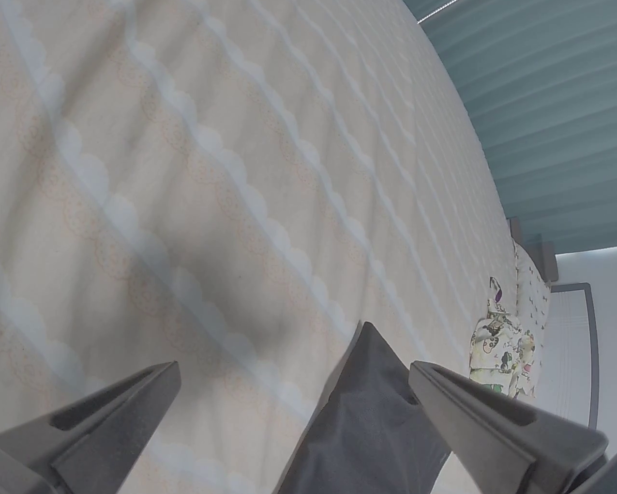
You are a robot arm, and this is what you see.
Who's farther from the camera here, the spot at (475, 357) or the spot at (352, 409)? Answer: spot at (475, 357)
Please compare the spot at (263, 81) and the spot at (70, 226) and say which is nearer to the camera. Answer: spot at (70, 226)
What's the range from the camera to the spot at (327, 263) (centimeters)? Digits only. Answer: 21.2
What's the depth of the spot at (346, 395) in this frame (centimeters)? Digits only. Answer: 18.8
